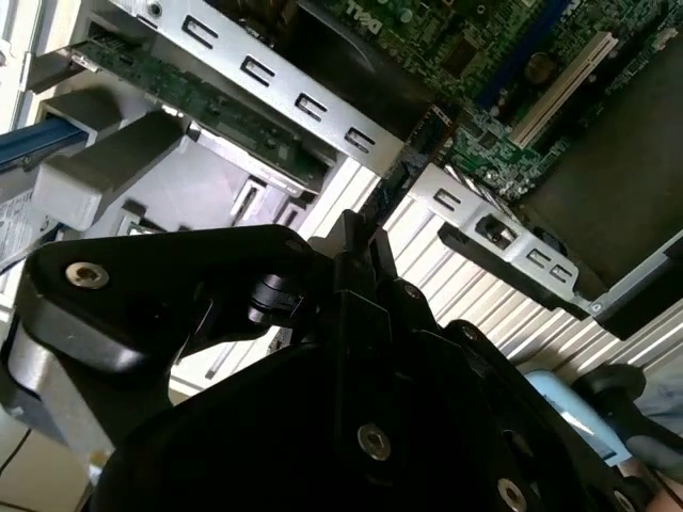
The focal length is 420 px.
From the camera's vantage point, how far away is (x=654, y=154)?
255mm

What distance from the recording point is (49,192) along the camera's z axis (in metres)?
0.200

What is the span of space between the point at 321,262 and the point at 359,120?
67 millimetres

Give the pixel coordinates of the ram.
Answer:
[412, 159]

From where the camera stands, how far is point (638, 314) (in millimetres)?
207

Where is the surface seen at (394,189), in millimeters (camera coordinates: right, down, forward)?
(19, -23, 145)

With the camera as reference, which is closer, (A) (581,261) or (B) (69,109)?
(A) (581,261)

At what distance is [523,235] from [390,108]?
3.12 inches

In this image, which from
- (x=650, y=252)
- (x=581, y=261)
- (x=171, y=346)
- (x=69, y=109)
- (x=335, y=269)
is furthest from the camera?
(x=69, y=109)

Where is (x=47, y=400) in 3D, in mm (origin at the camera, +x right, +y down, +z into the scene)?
(-48, 24, 68)

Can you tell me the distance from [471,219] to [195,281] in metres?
0.128

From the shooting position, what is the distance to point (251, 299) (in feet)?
0.343

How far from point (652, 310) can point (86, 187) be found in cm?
28.1

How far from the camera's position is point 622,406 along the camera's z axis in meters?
0.450

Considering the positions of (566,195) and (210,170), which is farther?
(210,170)

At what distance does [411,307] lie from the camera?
116mm

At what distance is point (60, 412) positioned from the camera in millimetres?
66

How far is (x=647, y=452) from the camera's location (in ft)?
1.387
